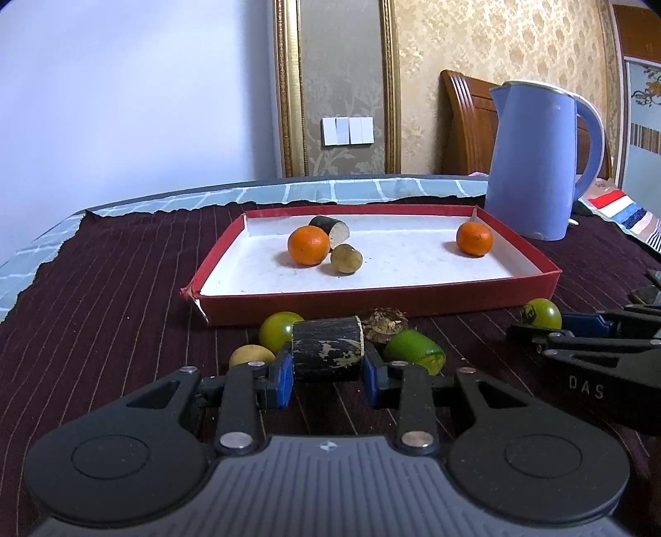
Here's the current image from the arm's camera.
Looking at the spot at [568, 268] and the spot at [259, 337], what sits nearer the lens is the spot at [259, 337].
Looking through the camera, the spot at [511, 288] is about 23 centimeters away.
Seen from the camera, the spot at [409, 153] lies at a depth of 107 centimeters.
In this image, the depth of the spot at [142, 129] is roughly 77 centimeters.
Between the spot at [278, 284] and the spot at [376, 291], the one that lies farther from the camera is the spot at [278, 284].
